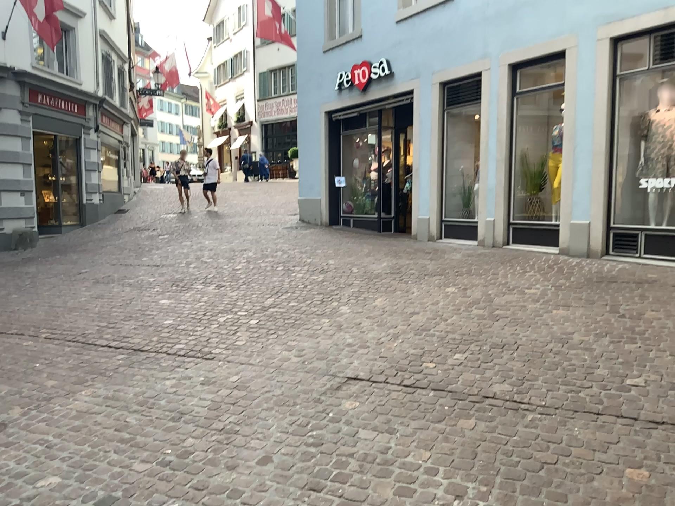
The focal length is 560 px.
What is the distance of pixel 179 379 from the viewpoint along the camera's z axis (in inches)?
158

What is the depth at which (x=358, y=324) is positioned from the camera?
16.2 feet

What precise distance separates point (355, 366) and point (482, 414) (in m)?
1.09

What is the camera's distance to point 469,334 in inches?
175

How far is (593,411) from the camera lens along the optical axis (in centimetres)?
307

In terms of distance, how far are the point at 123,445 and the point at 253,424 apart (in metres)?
0.71

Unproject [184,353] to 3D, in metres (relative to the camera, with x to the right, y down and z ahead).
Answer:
(-1.20, 0.81, 4.56)

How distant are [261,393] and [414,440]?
1172 millimetres

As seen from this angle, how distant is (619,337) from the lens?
4102mm

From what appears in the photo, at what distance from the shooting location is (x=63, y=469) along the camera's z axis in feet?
9.47

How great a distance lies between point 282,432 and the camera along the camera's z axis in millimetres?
3121

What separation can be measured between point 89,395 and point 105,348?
3.56 ft

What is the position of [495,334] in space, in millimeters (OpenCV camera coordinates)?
(1279, 636, 4387)

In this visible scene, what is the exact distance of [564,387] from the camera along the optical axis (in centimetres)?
338

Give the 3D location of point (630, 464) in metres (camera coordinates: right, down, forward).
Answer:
(1.36, 0.96, 2.56)

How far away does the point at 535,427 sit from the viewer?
295 centimetres
